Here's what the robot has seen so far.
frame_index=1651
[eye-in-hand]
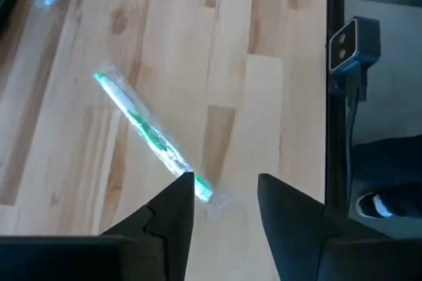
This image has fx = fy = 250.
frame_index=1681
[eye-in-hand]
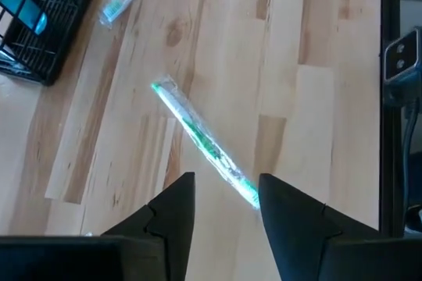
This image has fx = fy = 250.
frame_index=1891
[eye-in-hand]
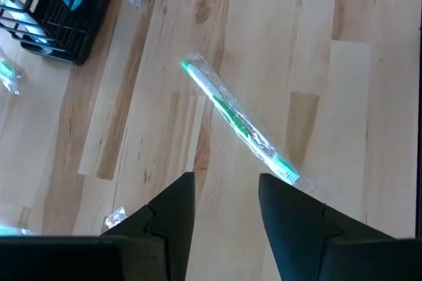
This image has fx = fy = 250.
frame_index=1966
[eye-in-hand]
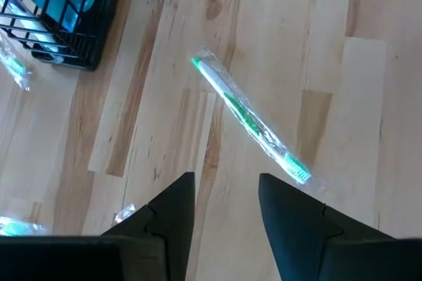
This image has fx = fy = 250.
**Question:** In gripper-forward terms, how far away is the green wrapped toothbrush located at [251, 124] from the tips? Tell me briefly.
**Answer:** 16.5 centimeters in the pointing direction.

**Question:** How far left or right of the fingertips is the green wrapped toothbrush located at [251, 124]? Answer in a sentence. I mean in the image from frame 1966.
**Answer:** It's 4.2 centimeters right.

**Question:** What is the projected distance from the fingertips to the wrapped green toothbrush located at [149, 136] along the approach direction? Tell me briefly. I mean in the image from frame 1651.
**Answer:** 15.3 centimeters in the pointing direction.

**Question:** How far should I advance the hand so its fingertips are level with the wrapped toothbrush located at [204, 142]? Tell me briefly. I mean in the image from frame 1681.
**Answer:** 16.4 centimeters from the fingertips.

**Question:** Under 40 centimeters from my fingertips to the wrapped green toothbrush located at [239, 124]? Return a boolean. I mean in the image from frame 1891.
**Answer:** true

